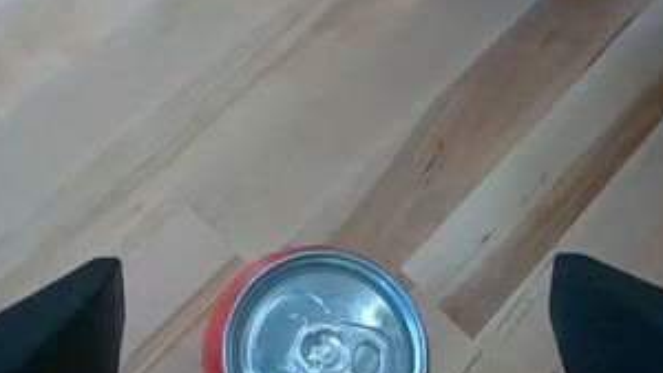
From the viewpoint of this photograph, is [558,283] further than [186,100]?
No

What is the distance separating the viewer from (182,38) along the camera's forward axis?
0.347 metres

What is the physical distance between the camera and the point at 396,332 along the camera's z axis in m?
0.194

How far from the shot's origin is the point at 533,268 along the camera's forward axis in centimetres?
33.7

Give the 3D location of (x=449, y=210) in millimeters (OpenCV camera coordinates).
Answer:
(54, 11, 340)

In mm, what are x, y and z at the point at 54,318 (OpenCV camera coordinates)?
(-33, 15, 82)

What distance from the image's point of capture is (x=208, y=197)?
1.060 feet

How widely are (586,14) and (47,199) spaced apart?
0.290 m

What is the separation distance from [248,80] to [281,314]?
178 mm

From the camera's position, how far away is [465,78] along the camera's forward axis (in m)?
0.364

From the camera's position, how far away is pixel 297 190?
0.331 metres

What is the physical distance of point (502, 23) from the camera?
37.9 cm

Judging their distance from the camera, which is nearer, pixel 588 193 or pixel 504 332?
pixel 504 332

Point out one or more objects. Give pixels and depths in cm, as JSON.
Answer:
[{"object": "upright orange Fanta can", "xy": [314, 363], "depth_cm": 18.8}]

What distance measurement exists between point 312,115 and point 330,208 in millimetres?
47

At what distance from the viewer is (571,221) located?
0.348 meters

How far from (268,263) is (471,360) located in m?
0.155

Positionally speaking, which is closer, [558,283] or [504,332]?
[558,283]
